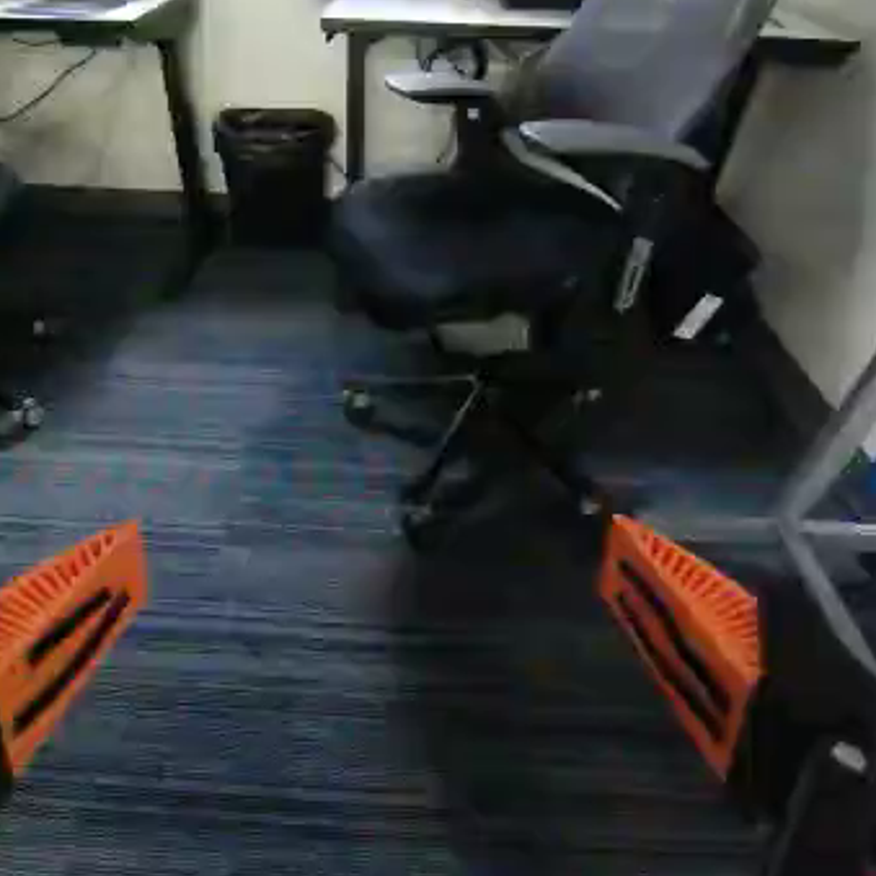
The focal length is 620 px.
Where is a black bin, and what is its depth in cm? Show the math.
Location: (272, 148)
Edge pixels: (275, 109), (275, 246)
Size in pixels = 246 - 109 = 137 px
True size ≈ 43.9 cm
Depth = focal length · true size / size in pixels = 620 · 43.9 / 137 = 198.7 cm
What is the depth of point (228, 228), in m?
2.23
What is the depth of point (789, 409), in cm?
150.5
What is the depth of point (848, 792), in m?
0.10
